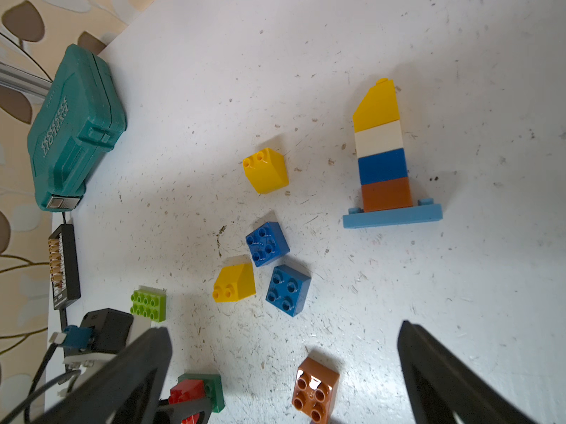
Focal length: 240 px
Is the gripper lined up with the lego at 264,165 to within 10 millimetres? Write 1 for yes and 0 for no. 0
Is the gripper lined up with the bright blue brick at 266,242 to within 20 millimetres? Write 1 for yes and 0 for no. 0
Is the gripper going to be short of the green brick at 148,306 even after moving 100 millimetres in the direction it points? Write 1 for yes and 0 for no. 1
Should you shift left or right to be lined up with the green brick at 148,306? left
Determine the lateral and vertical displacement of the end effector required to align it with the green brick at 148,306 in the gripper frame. left: 183 millimetres and down: 172 millimetres
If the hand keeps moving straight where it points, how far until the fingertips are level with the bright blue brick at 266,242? 130 millimetres
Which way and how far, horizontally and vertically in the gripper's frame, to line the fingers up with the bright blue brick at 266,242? left: 15 millimetres and down: 43 millimetres
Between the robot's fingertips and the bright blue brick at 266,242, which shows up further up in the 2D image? the bright blue brick at 266,242
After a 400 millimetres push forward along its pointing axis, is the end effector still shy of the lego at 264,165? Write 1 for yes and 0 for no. 0
